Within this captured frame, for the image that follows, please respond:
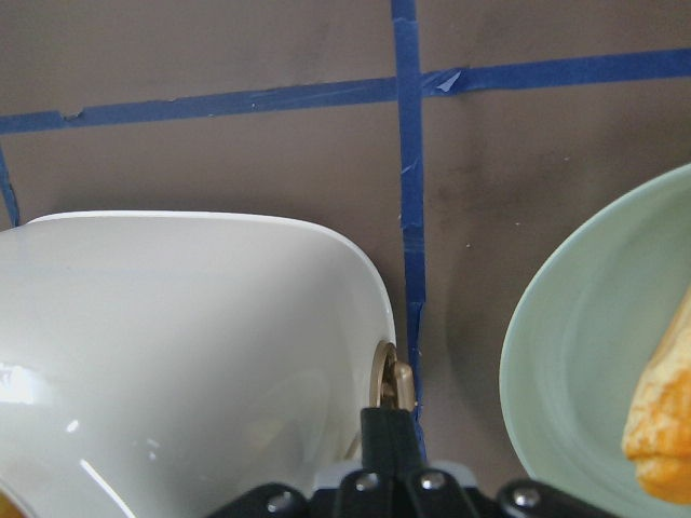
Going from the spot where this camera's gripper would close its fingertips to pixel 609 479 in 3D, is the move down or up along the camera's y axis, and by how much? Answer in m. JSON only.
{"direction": "down", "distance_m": 0.050}

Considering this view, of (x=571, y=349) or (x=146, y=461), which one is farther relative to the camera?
(x=571, y=349)

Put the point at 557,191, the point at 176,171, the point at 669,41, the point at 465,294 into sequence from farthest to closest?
the point at 176,171 → the point at 465,294 → the point at 557,191 → the point at 669,41

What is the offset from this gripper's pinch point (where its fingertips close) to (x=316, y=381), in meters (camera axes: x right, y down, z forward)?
(-0.022, -0.018, 0.005)

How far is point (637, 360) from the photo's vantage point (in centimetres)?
22.3

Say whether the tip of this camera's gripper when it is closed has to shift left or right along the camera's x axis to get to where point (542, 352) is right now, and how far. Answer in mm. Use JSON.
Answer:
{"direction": "right", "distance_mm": 76}

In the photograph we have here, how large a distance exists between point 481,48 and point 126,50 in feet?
0.560

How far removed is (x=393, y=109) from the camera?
0.219m

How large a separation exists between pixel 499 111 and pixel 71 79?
0.218 metres

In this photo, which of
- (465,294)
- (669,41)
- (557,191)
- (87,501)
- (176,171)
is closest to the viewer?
(87,501)

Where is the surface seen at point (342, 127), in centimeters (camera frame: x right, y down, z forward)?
(-0.4, -5.9, 22.9)

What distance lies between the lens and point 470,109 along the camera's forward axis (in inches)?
8.28

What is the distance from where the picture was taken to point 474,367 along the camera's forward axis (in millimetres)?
251

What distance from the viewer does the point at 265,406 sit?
0.143m

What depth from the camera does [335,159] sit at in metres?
0.235

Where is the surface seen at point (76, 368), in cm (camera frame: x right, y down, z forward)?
(-7.0, 2.8, 12.5)

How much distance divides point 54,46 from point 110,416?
0.225m

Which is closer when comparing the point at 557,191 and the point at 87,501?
the point at 87,501

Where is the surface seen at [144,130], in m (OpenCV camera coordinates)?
(-0.108, -0.065, 0.259)

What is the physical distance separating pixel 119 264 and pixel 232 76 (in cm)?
10.6

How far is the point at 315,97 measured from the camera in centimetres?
22.7

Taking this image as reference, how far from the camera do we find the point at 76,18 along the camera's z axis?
0.814 feet

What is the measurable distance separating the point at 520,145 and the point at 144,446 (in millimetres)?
177

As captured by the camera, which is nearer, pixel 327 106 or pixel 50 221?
pixel 327 106

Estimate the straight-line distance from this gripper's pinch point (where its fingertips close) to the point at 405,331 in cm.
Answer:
9.9

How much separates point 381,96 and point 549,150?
75 mm

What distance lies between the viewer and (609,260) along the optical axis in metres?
0.208
